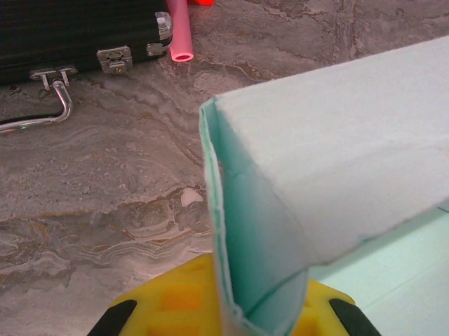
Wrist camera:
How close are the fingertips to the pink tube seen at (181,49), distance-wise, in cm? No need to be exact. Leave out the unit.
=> 23
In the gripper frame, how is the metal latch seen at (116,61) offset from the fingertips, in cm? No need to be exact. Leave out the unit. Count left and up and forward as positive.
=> [+10, +5, +18]
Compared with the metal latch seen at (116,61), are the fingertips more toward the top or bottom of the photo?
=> bottom
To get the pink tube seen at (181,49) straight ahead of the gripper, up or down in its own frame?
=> up
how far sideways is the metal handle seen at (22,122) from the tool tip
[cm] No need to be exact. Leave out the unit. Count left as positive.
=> +18
